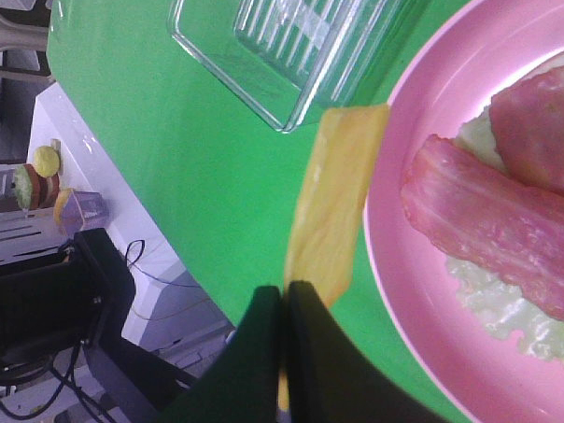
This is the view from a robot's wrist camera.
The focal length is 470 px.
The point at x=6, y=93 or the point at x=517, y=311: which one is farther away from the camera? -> point at x=6, y=93
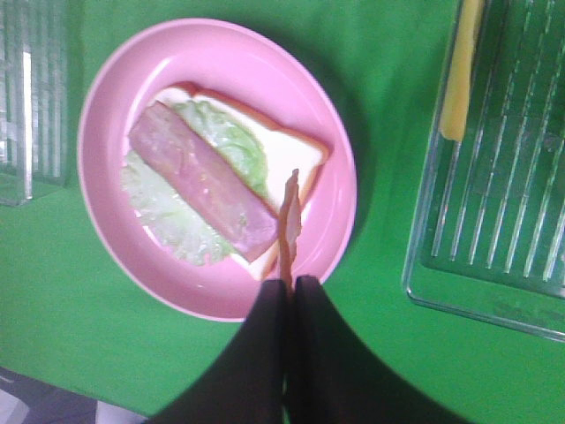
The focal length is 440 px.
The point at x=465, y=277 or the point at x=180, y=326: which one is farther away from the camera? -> point at x=180, y=326
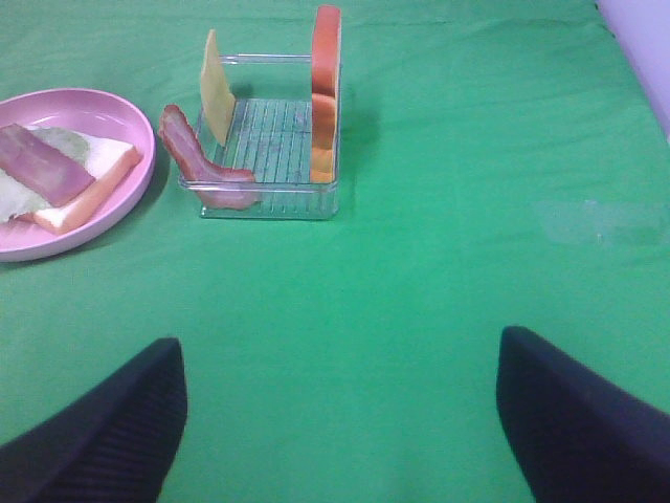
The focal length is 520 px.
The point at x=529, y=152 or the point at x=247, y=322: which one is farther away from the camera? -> point at x=529, y=152
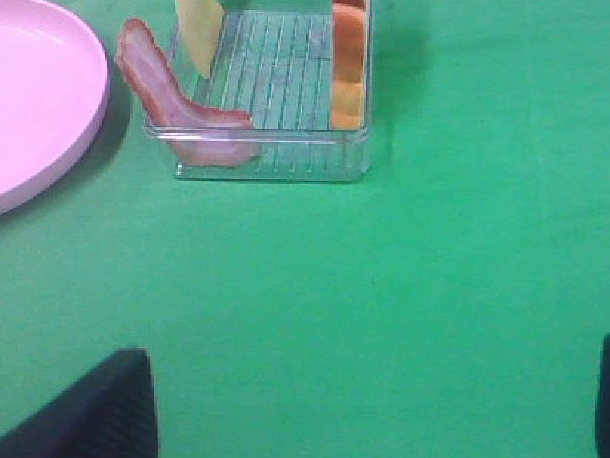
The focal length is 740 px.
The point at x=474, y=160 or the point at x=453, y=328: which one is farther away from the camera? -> point at x=474, y=160
